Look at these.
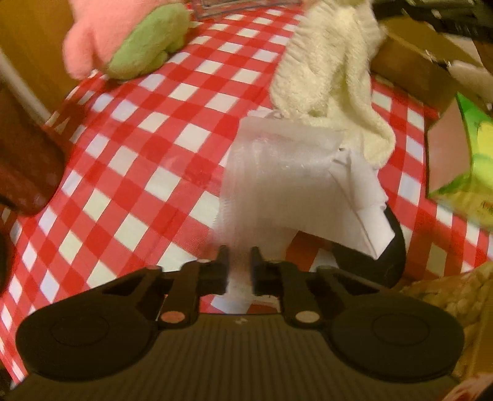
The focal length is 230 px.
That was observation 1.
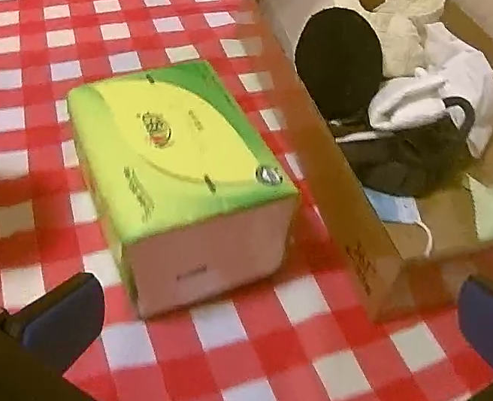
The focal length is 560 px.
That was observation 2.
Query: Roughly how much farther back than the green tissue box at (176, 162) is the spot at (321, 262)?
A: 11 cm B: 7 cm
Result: B
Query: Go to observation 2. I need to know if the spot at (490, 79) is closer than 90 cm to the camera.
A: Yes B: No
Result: A
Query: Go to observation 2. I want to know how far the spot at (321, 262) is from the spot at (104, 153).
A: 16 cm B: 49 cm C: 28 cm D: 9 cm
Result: A
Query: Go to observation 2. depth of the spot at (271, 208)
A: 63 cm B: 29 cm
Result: B
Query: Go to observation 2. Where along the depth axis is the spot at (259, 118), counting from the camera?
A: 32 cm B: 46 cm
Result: B
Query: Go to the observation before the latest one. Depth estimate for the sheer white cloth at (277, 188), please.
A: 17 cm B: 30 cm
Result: A
